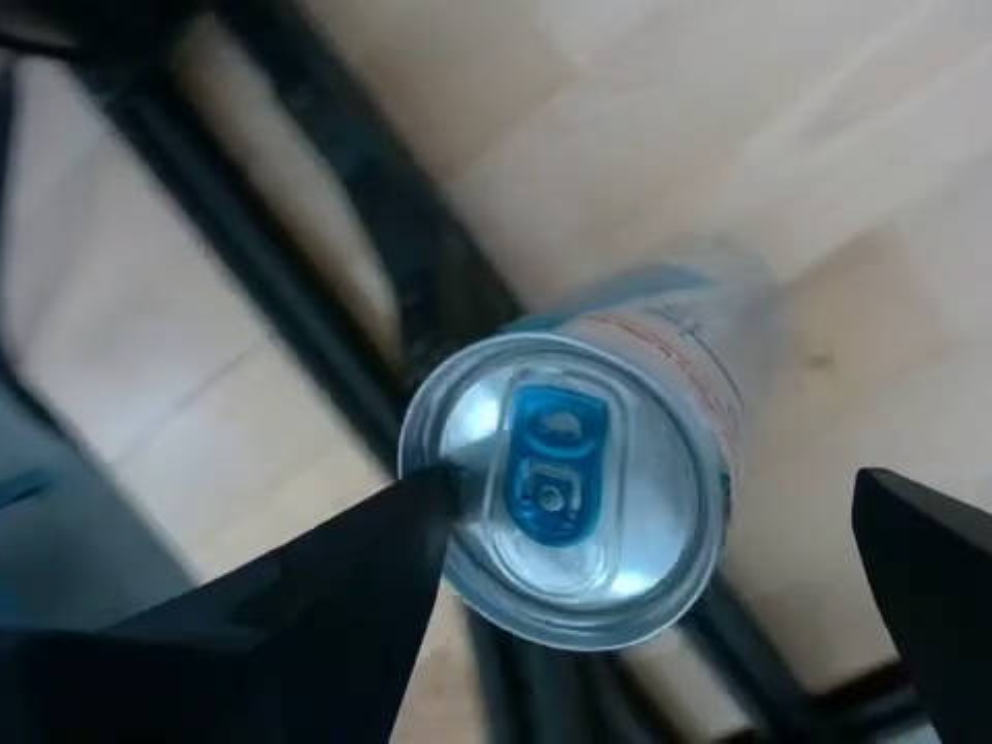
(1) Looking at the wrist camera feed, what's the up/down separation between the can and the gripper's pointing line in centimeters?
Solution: up 1.6 centimeters
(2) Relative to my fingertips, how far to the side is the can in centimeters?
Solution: left 1.0 centimeters
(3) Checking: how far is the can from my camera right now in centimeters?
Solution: approximately 10.2 centimeters
